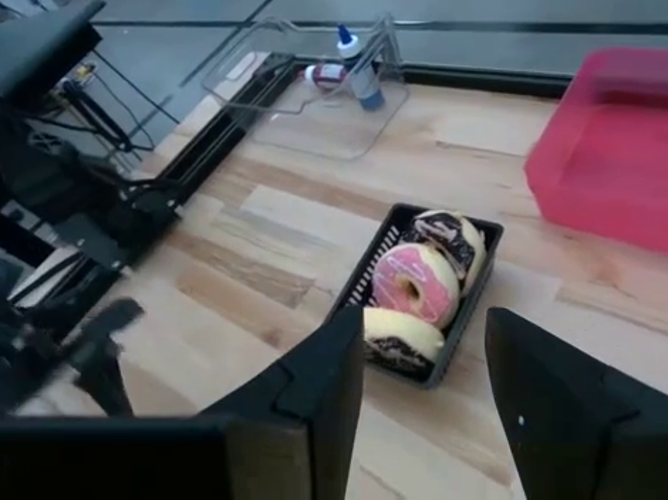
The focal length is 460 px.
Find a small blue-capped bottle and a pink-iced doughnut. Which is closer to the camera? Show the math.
Small blue-capped bottle: at (361, 75), depth ≈ 59.4 cm
Pink-iced doughnut: at (415, 280), depth ≈ 38.8 cm
Compare the depths: 38.8 < 59.4
Closer: pink-iced doughnut
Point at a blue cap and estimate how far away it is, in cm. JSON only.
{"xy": [346, 37], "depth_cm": 57.8}
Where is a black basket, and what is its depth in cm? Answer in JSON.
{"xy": [356, 296], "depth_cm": 42.1}
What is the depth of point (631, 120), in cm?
48.4
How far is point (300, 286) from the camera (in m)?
0.509
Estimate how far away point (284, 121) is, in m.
0.708
